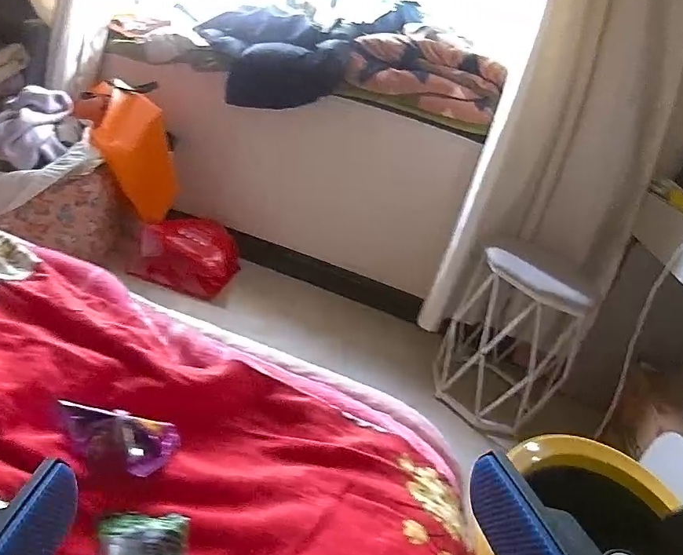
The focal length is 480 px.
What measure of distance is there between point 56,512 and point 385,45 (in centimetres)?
151.9

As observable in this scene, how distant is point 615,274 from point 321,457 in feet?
4.328

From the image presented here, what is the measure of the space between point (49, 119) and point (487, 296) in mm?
1350

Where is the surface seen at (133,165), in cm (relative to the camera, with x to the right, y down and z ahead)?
(-61.9, -35.7, 135.4)

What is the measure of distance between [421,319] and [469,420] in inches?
12.26

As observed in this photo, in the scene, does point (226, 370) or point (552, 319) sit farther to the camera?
point (552, 319)

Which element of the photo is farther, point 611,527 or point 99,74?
point 99,74

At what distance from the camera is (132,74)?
5.149 feet

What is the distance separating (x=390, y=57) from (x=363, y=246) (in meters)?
0.627

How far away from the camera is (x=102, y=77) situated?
5.248 feet

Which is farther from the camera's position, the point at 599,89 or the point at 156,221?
the point at 156,221

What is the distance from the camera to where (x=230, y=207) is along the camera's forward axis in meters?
1.674

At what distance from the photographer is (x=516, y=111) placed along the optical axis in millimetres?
1126

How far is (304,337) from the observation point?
140.8cm

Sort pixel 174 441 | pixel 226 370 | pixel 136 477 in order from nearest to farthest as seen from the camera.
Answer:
pixel 136 477, pixel 174 441, pixel 226 370

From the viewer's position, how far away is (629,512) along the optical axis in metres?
0.378

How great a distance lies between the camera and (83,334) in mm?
329

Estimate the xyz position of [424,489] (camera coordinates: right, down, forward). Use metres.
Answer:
(0.064, 0.151, 0.325)

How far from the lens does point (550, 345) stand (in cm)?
126.5

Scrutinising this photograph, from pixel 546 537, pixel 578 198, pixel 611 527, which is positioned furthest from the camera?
pixel 578 198

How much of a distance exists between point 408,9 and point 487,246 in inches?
31.87

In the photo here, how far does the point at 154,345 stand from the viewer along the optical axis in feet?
1.134

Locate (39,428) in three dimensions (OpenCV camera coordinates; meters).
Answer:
(-0.189, 0.093, 0.251)
